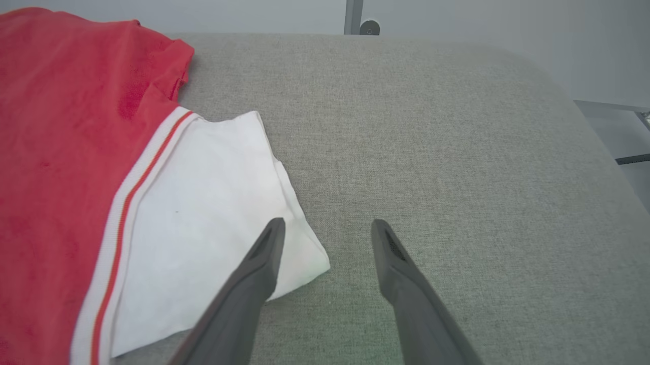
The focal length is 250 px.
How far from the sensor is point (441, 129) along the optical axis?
212mm

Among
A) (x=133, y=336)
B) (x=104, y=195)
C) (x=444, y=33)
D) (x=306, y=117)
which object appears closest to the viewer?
(x=133, y=336)

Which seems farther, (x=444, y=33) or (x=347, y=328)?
(x=444, y=33)

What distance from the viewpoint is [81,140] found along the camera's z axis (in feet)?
0.569

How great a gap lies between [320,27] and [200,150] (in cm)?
43.7

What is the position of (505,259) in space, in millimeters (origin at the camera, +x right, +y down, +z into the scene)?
(114, 48, 156)

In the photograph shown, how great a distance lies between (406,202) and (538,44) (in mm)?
687

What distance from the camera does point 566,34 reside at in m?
0.542

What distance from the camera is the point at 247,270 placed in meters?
0.082

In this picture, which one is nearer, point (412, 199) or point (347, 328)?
point (347, 328)

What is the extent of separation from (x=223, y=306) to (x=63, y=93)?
239mm

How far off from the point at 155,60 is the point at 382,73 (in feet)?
0.680

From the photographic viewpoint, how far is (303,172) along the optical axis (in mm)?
178

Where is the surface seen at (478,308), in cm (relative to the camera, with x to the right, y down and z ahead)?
(8.8, 7.1, 14.1)

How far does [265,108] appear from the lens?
0.208 meters

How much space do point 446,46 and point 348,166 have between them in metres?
0.223

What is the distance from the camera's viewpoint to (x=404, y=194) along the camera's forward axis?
175 mm

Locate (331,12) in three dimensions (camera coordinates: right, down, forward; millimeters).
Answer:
(15, -322, 470)

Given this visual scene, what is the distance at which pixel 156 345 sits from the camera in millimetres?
125

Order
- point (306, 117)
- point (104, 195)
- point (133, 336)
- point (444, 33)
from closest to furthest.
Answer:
point (133, 336)
point (104, 195)
point (306, 117)
point (444, 33)

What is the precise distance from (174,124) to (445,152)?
202 mm

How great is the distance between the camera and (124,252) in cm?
13.9
